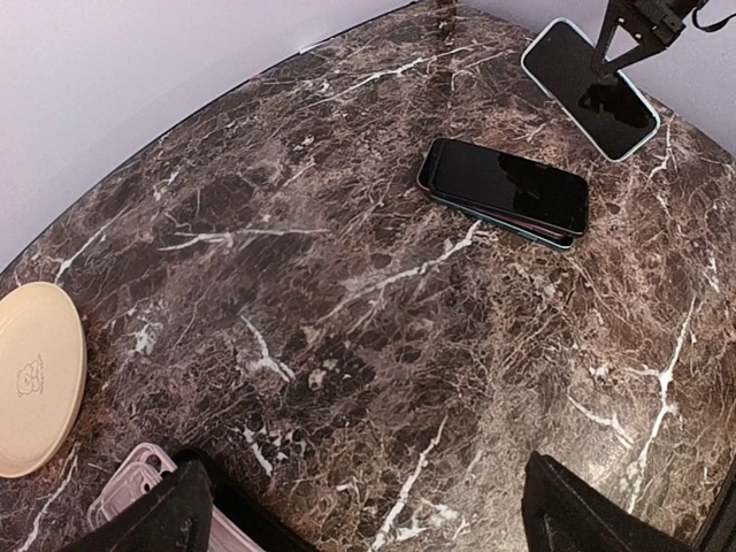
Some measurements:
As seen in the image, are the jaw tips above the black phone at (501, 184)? No.
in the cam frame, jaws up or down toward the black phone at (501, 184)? Up.
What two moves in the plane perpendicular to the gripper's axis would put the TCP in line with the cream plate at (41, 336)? 0.325 metres left, 0.092 metres down.
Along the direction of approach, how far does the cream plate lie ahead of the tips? Approx. 0.193 metres.
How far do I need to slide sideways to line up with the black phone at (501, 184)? 0.123 metres right.
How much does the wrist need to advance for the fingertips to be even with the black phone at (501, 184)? Approx. 0.271 metres.
